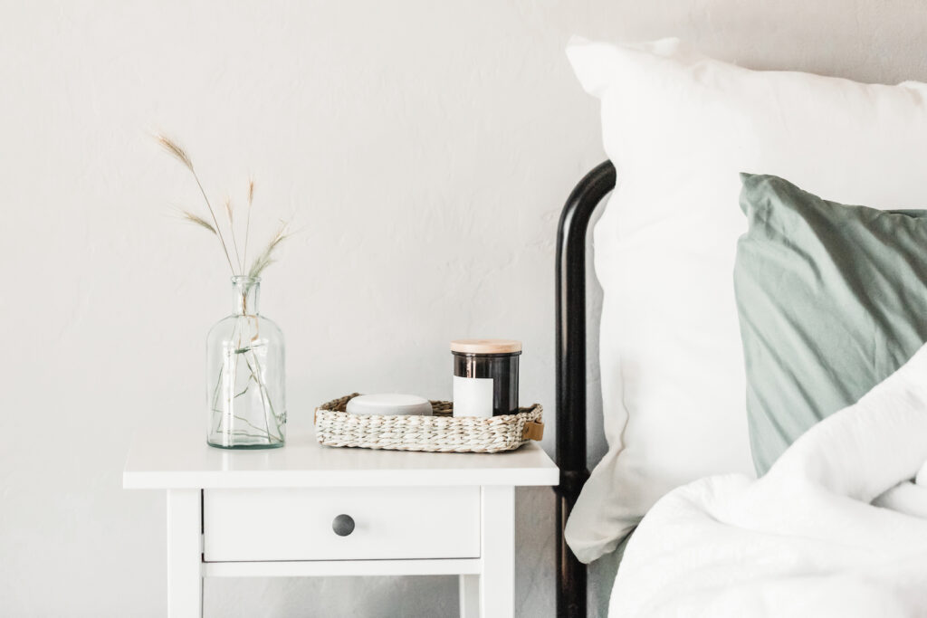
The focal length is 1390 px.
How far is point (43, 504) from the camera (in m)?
1.72
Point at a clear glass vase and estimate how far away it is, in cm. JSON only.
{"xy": [246, 375], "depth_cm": 155.4}
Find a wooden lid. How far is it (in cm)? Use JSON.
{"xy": [486, 346], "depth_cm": 154.6}
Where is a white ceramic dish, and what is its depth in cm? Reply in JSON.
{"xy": [389, 404], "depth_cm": 154.3}
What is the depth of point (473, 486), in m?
1.46
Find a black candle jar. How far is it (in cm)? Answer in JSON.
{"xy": [486, 376], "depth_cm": 155.0}
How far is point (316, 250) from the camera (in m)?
1.75
